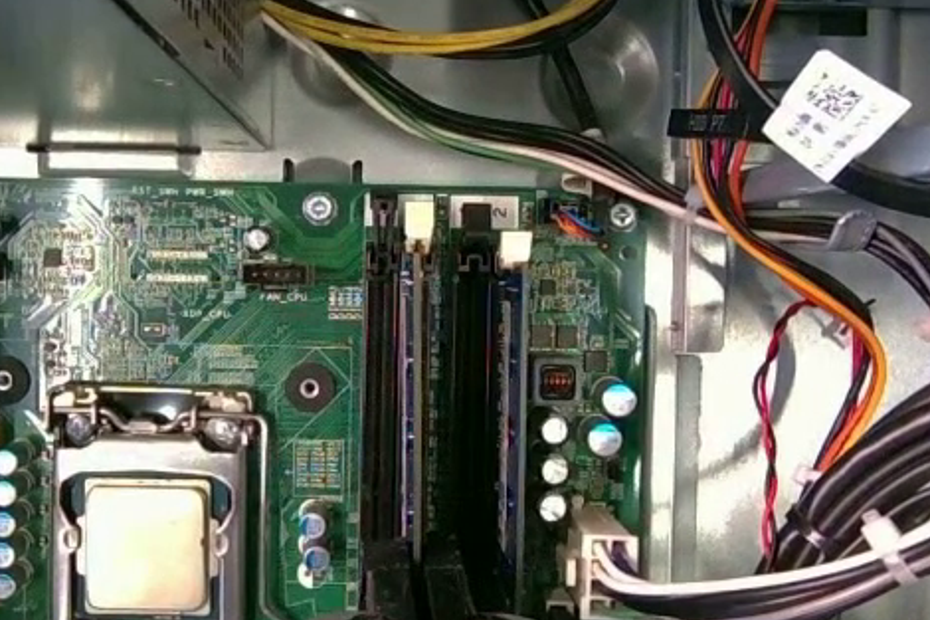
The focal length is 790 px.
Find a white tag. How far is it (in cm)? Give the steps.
Location: (834, 113)
Opposite edges: (791, 85), (871, 145)
Size in the image = √((871 − 791)² + (145 − 85)²) = 100 px
Actual size ≈ 1.3 cm
Distance from the camera = focal length × actual size / size in the image = 790 × 1.3 / 100 = 10.3 cm
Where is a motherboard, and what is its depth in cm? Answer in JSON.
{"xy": [68, 426], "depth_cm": 18.8}
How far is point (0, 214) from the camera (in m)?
0.191
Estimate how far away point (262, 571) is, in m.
0.186
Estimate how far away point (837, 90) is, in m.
0.104
